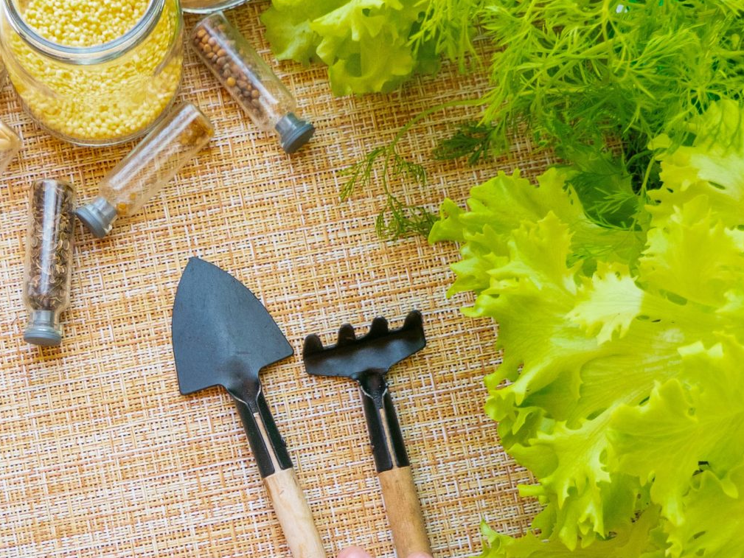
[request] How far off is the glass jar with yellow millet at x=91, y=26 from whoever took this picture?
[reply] 42.1 cm
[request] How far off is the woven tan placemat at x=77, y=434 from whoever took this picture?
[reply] 44.1 cm
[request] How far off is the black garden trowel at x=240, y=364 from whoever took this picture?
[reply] 43.4 cm
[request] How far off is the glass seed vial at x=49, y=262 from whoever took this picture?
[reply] 43.5 cm
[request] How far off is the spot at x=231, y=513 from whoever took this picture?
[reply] 43.8 cm
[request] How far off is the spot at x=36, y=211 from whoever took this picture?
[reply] 44.1 cm
